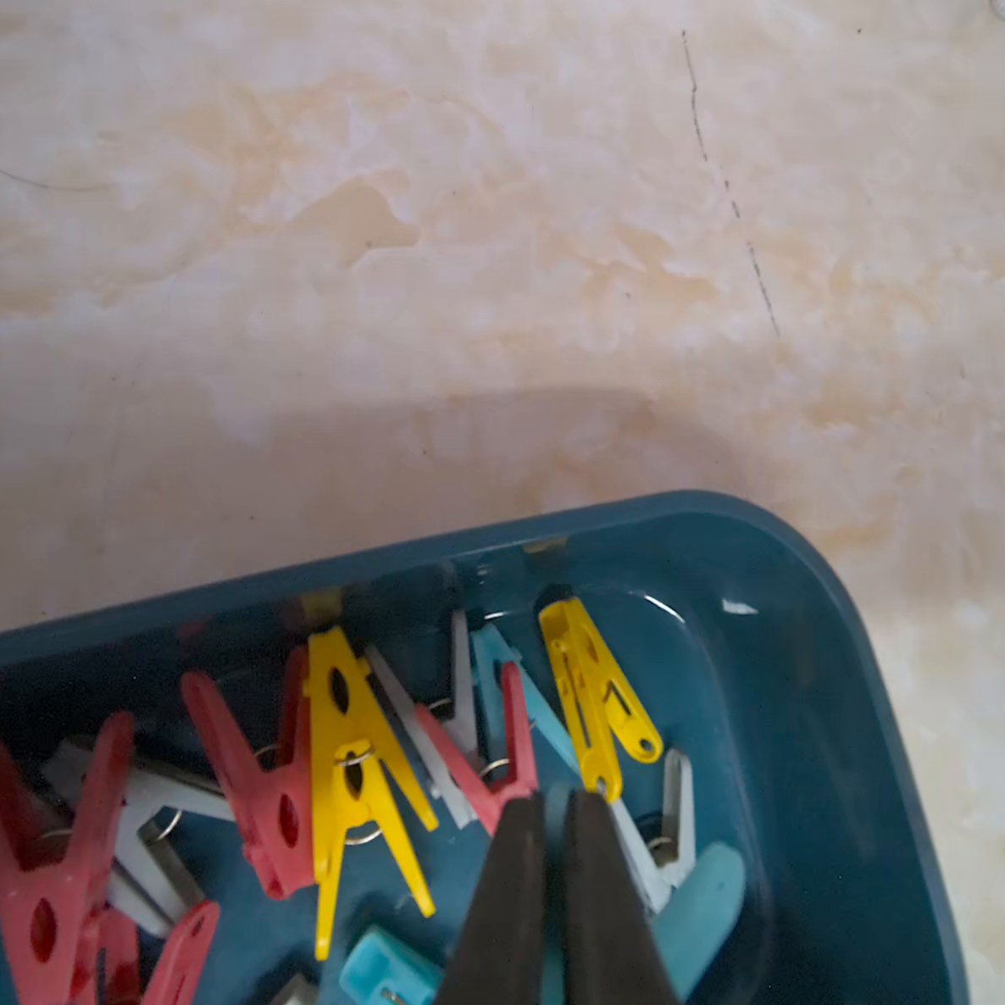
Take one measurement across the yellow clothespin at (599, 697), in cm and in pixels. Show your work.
Physical span ≈ 2.3 cm
Edges: (562, 708), (632, 688)
Span in pixels = √((632 - 562)² + (708 - 688)²) = 73 px
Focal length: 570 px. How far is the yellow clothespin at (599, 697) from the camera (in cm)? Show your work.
Depth = focal length × physical span / span in pixels = 570 × 2.3 / 73 = 18.0 cm
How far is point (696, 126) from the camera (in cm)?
25.9
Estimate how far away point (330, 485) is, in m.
0.184
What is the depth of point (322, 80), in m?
0.212
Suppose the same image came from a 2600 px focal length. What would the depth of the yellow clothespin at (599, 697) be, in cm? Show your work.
Depth = focal length × physical span / span in pixels = 2600 × 2.3 / 73 = 81.9 cm
